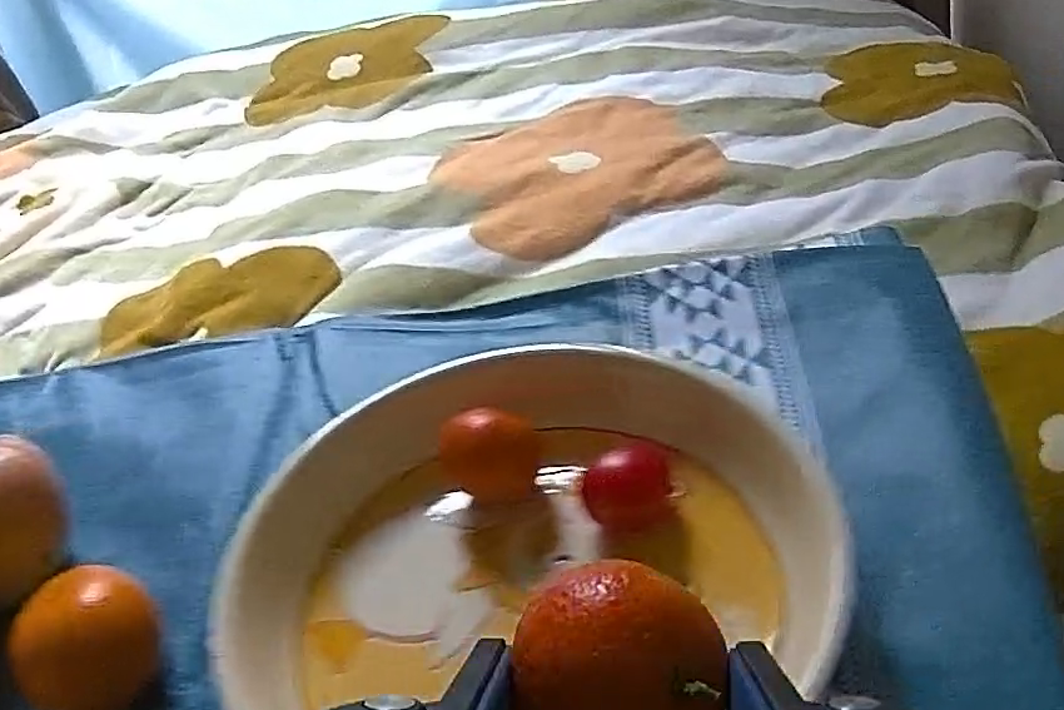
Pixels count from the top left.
**Question:** Numbering them 1 and 2 from the left in this photo, which gets number 1, the small orange fruit @ (89, 630) or the red tomato @ (625, 488)?
**Answer:** the small orange fruit

**Question:** Which direction, left or right in the image, do you nudge the small orange fruit @ (89, 630) to move it farther from the red tomato @ (625, 488)?
**Answer:** left

